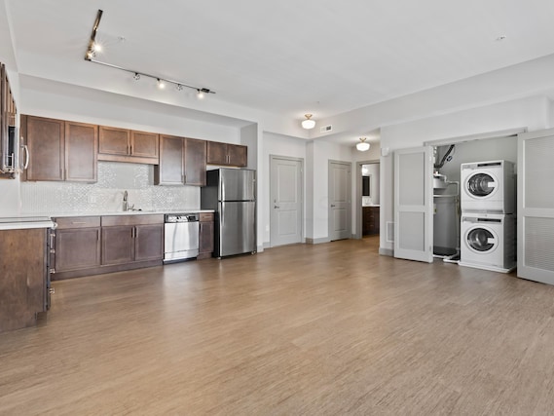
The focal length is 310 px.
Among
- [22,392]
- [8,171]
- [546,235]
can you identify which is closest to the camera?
[22,392]

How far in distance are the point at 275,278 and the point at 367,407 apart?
2805 mm

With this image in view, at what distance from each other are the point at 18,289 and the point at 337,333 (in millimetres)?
2711

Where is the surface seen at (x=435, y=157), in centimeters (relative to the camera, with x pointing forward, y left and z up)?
(652, -329, 105)

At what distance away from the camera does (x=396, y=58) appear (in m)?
4.22

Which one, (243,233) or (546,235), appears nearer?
(546,235)

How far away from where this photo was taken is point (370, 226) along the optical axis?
31.8 ft

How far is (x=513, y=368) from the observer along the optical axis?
6.79 feet

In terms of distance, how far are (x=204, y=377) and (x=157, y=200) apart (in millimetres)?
4321

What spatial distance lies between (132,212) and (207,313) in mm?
2625

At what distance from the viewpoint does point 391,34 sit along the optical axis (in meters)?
3.59

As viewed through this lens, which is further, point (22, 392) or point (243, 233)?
point (243, 233)

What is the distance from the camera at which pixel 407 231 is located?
229 inches

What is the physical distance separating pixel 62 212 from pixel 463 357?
5265mm

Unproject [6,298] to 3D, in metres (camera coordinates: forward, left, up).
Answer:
(2.55, 2.25, -0.75)

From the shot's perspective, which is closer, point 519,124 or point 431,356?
point 431,356

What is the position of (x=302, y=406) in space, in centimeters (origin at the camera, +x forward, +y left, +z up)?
(166, -13, -106)

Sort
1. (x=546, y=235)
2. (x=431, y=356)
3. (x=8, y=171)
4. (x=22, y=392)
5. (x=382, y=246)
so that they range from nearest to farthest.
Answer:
(x=22, y=392), (x=431, y=356), (x=8, y=171), (x=546, y=235), (x=382, y=246)

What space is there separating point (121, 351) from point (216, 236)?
3679 millimetres

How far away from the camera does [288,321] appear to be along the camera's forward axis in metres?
2.85

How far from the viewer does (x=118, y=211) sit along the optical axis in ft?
16.2

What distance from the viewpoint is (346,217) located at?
346 inches

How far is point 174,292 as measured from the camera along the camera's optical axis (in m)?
3.70
